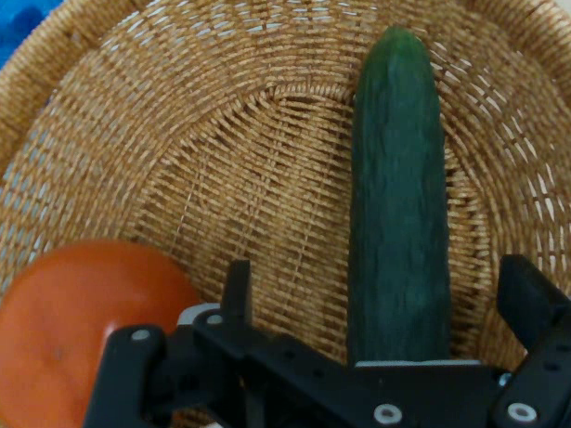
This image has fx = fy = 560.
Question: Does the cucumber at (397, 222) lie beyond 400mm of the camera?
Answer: No.

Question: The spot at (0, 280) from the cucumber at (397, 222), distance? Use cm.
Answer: Roughly 17.6cm.

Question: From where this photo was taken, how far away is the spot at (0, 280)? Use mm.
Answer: Roughly 252mm.

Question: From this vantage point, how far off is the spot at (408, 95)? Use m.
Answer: Roughly 0.219m.

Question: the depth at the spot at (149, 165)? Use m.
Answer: Roughly 0.276m.

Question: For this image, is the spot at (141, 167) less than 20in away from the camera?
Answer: Yes.

